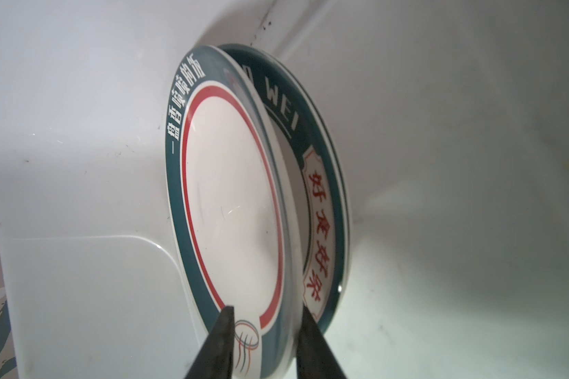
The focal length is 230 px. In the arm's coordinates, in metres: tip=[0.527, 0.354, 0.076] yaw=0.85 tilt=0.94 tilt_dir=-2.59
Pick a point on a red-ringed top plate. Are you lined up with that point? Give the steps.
Red-ringed top plate: pixel (232, 211)
Spot straight below the gripper: (306, 289)
Gap right in the image: about -0.059 m
Gap up in the image: about 0.022 m
Image right, in the arm's axes = (cos(yaw), sin(yaw)) = (cos(0.85), sin(0.85)) = (0.660, 0.751)
Image up, in the arm's axes = (-sin(yaw), cos(yaw)) = (-0.751, 0.660)
Move = gap right * image right + gap up * image up = -0.059 * (0.660, 0.751) + 0.022 * (-0.751, 0.660) = (-0.055, -0.030) m
New position = tip + move = (0.527, 0.354) + (-0.055, -0.030) = (0.472, 0.324) m
Length of the move = sqrt((-0.055)^2 + (-0.030)^2) = 0.063 m
Lined up (within 0.02 m)? 0.063 >= 0.02, so no
